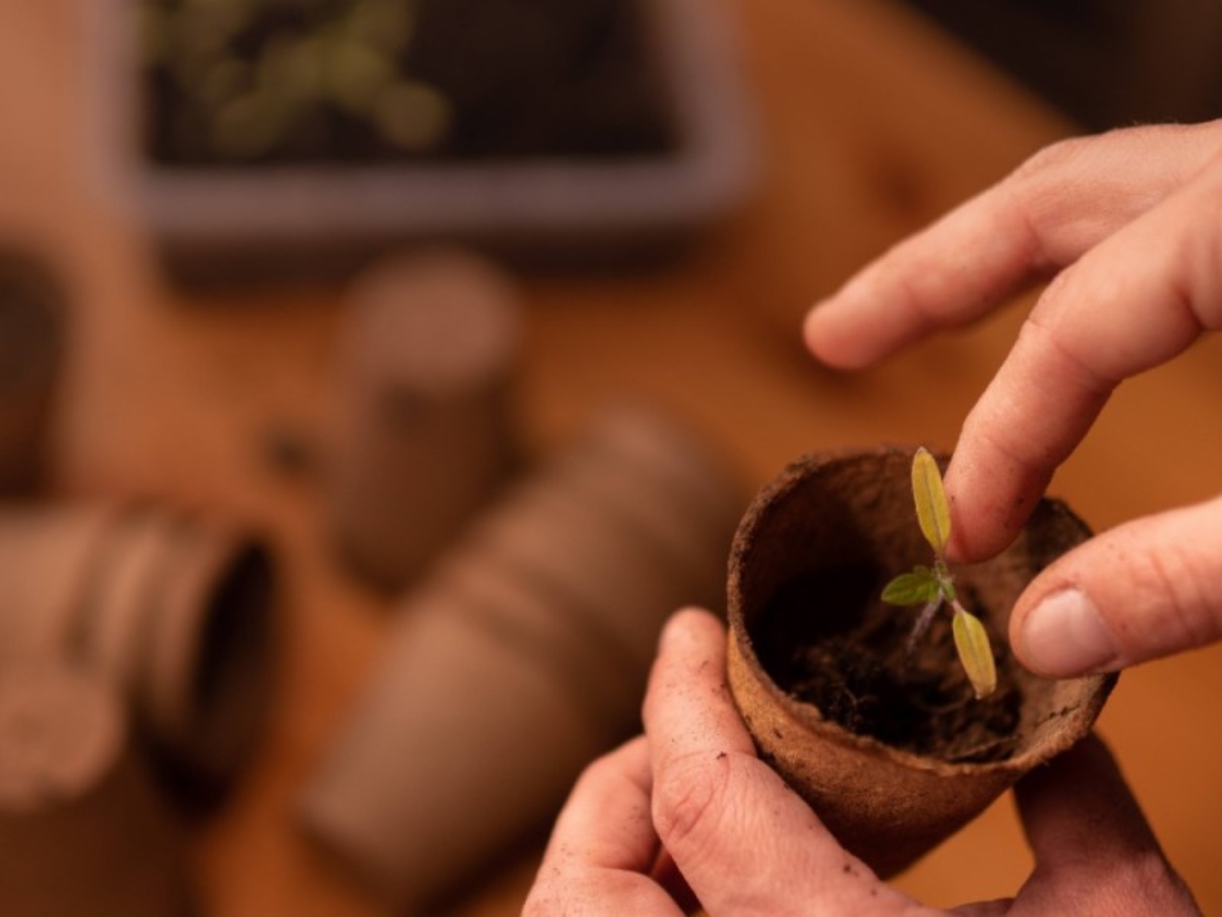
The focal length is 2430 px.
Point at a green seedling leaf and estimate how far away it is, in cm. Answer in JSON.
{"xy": [931, 500], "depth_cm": 36.7}
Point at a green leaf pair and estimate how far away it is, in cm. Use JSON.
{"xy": [941, 580], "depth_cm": 37.3}
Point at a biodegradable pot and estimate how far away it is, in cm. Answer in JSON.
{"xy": [825, 625], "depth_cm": 40.1}
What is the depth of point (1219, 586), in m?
0.335
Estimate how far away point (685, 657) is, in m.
0.396
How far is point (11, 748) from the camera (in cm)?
51.9
